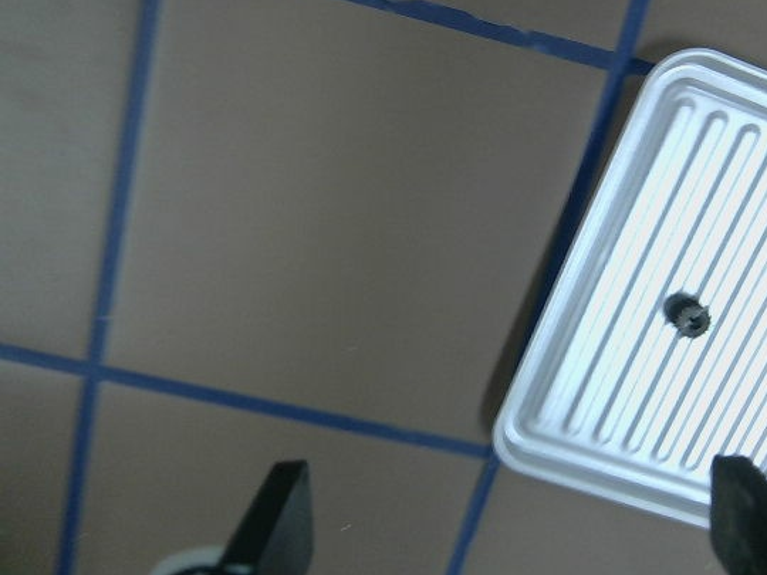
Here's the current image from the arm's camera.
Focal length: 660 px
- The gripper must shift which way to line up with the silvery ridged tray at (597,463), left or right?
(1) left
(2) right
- 2
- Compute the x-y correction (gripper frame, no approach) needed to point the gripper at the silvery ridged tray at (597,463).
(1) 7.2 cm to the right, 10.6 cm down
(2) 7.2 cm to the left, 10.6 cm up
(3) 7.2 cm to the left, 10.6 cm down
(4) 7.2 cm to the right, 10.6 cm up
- 1
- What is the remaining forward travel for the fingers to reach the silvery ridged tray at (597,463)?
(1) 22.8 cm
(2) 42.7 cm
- 1
